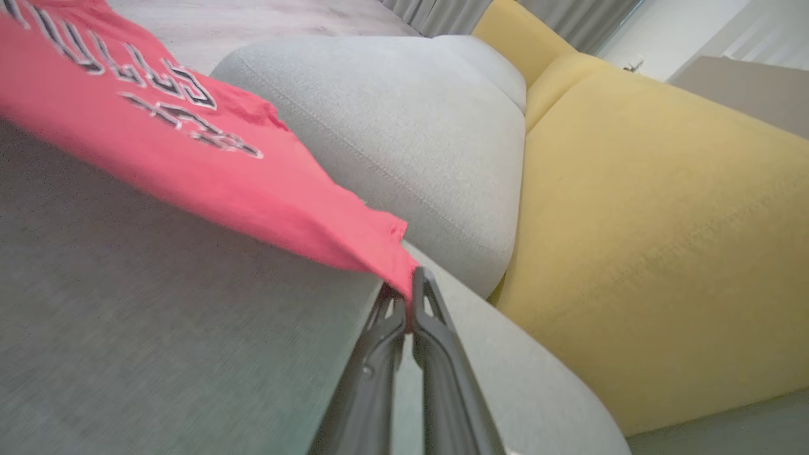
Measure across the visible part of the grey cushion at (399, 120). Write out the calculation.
True size ~ 49.9 cm
Edges: (295, 37), (516, 214)
Size in the image = sqrt((516 - 295)**2 + (214 - 37)**2) = 283 px
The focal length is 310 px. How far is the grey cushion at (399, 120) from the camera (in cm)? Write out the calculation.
Depth = focal length * true size / size in the image = 310 * 49.9 / 283 = 54.7 cm
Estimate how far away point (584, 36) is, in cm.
263.8
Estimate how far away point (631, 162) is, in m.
0.468
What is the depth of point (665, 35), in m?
1.522
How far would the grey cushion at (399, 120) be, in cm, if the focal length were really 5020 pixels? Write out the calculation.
Depth = focal length * true size / size in the image = 5020 * 49.9 / 283 = 885.2 cm
